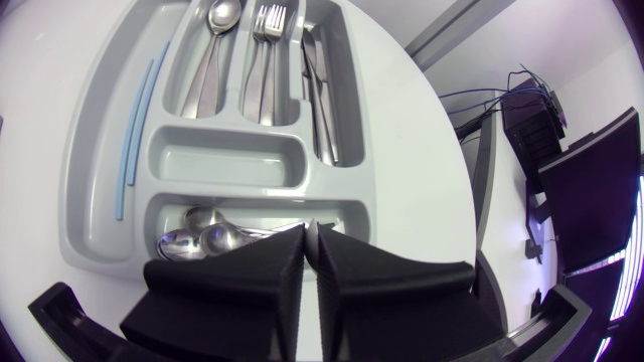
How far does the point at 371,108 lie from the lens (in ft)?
1.00

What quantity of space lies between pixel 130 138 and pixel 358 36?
1.256 ft

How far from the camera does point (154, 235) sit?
0.473ft

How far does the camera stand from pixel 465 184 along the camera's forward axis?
35.4cm

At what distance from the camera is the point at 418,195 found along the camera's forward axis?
0.29 metres

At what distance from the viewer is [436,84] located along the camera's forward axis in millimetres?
818

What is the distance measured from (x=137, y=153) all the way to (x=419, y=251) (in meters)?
0.34

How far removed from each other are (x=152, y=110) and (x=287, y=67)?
15.4cm

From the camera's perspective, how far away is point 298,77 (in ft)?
0.78

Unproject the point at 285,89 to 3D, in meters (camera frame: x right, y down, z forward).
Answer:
(-0.029, -0.085, 0.235)

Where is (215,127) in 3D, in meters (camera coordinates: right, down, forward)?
(-0.074, -0.032, 0.163)

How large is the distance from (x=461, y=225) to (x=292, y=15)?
411 mm

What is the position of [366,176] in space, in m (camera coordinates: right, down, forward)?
(0.050, 0.007, 0.209)

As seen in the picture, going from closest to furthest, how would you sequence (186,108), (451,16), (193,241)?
(193,241) → (186,108) → (451,16)

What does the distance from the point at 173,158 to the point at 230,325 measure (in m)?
0.17

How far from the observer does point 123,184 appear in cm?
15.1

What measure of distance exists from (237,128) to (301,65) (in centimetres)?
14.1

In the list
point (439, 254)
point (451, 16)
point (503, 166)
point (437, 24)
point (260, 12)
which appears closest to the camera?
point (260, 12)

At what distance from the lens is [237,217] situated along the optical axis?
184 mm

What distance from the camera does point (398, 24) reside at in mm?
577

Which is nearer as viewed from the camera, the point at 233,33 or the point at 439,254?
the point at 233,33

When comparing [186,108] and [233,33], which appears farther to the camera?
[233,33]

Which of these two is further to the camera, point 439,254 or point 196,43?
point 439,254
